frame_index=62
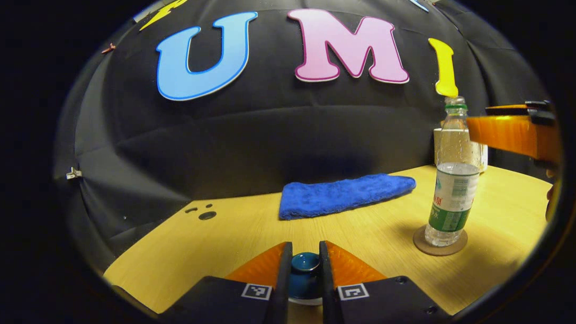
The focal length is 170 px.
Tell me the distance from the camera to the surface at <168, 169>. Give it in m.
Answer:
0.452 m
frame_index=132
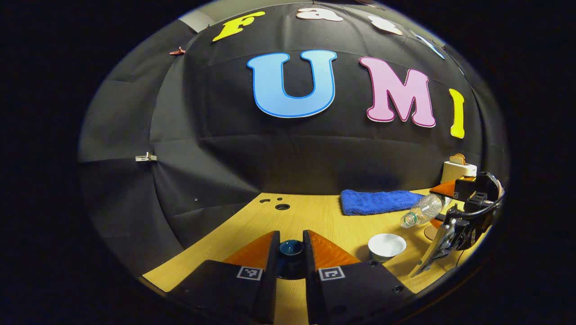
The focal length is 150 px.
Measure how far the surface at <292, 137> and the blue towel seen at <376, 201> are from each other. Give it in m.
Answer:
0.406 m
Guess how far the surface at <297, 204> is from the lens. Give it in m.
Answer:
0.515 m
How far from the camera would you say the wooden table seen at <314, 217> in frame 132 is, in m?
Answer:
0.409 m
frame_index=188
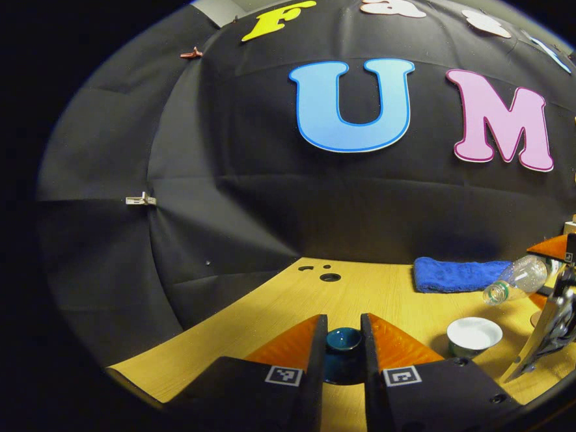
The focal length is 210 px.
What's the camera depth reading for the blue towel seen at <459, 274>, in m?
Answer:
0.346 m
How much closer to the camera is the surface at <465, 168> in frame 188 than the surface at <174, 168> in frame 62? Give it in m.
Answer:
0.124 m
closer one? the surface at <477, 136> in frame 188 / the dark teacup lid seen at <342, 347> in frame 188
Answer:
the dark teacup lid seen at <342, 347> in frame 188
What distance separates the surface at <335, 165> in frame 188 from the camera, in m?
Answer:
0.477 m
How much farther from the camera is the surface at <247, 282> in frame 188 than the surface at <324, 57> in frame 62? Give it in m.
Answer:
0.338 m
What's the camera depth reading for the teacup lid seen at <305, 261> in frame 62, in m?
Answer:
0.112 m
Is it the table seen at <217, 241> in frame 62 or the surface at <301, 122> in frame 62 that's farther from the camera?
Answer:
the surface at <301, 122> in frame 62
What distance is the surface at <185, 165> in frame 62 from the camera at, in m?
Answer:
0.452 m
